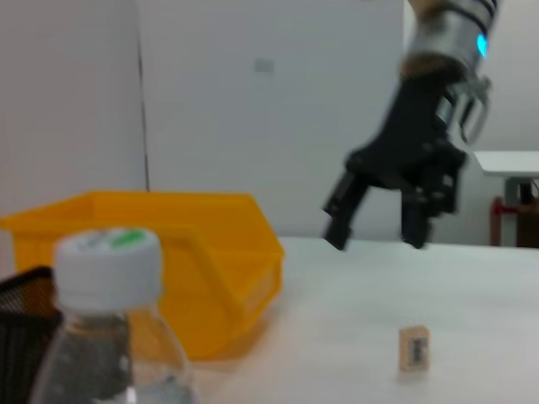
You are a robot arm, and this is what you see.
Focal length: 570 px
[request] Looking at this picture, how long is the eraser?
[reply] 1.5 inches
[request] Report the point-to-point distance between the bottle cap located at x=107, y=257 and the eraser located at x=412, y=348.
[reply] 13.0 inches
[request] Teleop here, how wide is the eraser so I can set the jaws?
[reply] 0.9 inches
